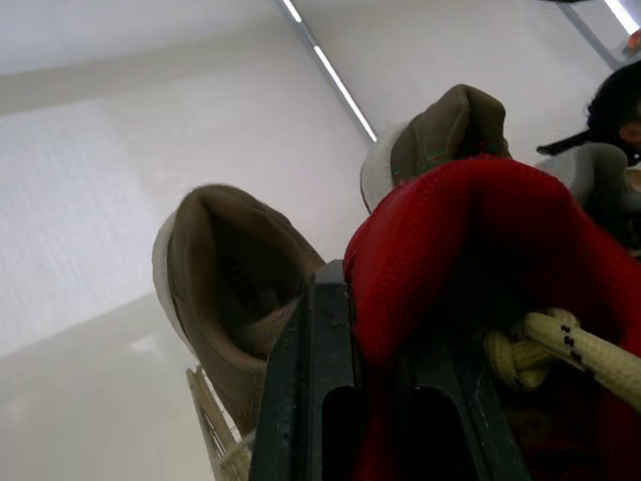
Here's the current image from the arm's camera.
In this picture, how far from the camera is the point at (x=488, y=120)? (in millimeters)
237mm
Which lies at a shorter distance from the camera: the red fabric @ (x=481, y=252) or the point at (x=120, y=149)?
the red fabric @ (x=481, y=252)
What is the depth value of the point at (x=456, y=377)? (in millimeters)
61mm
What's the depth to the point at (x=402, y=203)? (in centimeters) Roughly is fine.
7cm
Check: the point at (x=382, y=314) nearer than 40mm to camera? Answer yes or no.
no
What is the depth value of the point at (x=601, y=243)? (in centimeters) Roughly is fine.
7cm
